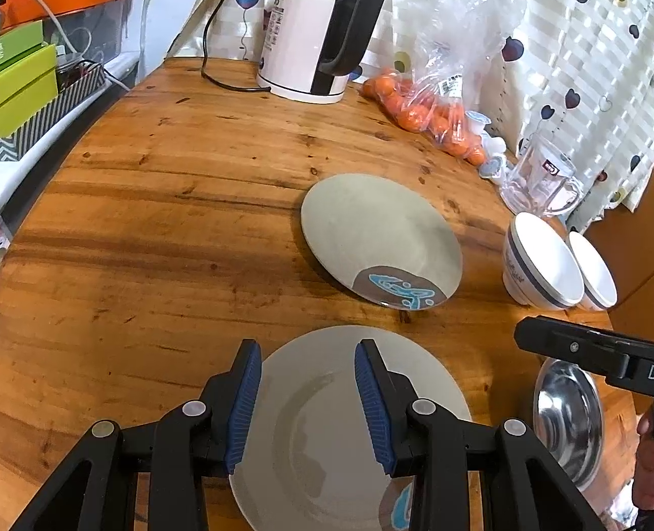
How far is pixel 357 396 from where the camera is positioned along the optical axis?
0.18 m

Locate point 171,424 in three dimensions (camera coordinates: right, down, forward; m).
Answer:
(-0.040, 0.042, 0.067)

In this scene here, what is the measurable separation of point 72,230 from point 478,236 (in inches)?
16.12

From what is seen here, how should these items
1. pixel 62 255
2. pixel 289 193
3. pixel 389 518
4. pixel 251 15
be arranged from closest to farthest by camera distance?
pixel 389 518
pixel 62 255
pixel 289 193
pixel 251 15

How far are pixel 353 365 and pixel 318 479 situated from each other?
7.5 cm

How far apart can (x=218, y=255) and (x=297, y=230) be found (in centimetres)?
7.0

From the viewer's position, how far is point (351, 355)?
7.57 inches

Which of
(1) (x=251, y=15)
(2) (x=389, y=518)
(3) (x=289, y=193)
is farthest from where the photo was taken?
(1) (x=251, y=15)

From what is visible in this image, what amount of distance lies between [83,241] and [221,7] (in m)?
0.47

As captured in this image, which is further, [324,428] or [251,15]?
[251,15]

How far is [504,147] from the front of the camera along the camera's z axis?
1.490 ft

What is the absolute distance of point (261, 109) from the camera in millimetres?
370

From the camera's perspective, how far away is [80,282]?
170 millimetres

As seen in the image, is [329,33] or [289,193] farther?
[329,33]

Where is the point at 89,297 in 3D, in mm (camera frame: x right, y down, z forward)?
(-162, 22, 168)

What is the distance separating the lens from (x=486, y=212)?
0.38 m

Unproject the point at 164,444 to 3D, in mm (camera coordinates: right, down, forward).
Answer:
(-39, 44, 59)

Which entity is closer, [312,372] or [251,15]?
[312,372]

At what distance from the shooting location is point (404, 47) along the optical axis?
482mm

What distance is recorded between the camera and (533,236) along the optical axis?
11.38 inches

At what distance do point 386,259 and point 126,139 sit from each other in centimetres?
29.8

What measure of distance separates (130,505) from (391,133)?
48.4 centimetres

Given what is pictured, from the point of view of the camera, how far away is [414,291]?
9.13 inches
